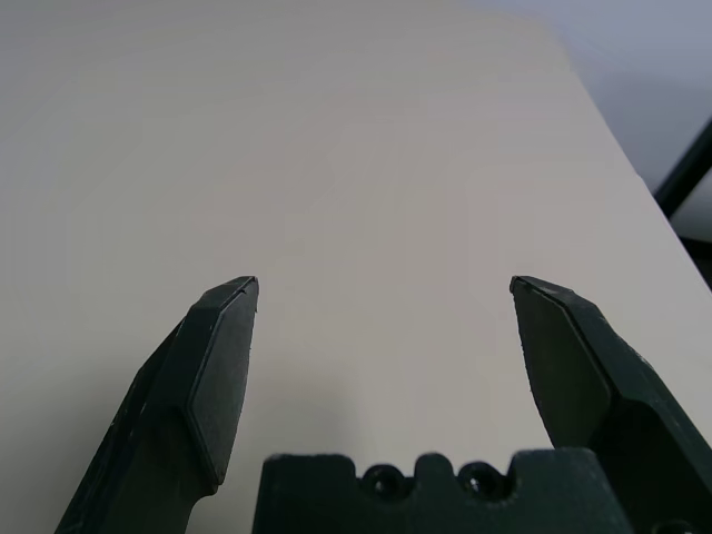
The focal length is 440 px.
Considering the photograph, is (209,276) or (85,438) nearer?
(85,438)

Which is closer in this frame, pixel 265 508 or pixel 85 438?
pixel 265 508

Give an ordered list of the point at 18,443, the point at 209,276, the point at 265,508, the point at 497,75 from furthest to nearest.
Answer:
the point at 497,75 > the point at 209,276 > the point at 18,443 > the point at 265,508

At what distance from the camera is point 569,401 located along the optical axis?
0.302 feet

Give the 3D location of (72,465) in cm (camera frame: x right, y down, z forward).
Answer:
(-11.3, 8.2, 17.8)

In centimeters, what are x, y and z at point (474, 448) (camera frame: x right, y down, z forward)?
(5.8, 8.4, 20.1)

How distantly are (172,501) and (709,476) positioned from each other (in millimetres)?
84

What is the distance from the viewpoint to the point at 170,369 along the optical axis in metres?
0.078

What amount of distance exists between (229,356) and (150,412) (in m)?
0.026

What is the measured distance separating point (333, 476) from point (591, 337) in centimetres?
6.1

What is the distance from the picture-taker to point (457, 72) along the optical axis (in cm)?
50.3

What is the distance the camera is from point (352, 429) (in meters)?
0.202

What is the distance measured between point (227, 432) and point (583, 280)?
270 mm

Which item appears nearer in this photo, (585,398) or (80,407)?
(585,398)

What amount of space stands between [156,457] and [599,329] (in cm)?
8.8

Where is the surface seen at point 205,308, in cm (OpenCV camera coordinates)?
(-3.1, 0.9, 9.4)

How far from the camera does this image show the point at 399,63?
506 mm

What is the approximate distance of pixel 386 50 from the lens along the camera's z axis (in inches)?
20.95

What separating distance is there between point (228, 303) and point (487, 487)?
0.063 m

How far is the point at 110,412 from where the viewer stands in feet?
0.644

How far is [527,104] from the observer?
18.41 inches

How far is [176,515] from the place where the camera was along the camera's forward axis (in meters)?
0.074

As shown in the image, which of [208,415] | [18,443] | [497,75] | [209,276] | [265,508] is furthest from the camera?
[497,75]
